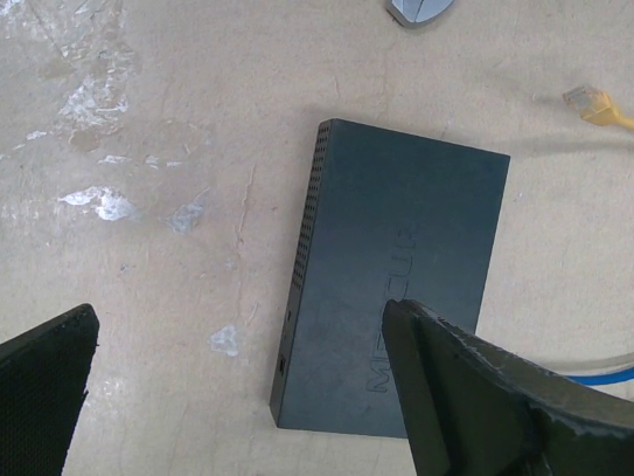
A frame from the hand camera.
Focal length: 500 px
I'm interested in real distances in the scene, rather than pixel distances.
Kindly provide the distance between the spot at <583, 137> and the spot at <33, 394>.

around 31.8 centimeters

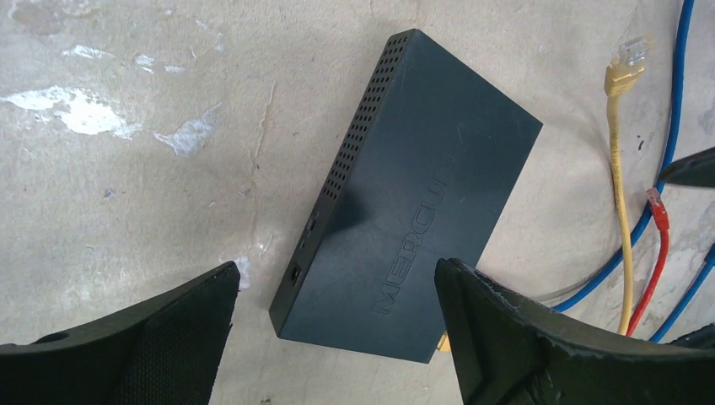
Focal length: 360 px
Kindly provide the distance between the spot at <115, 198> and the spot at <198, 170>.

around 3.5 centimeters

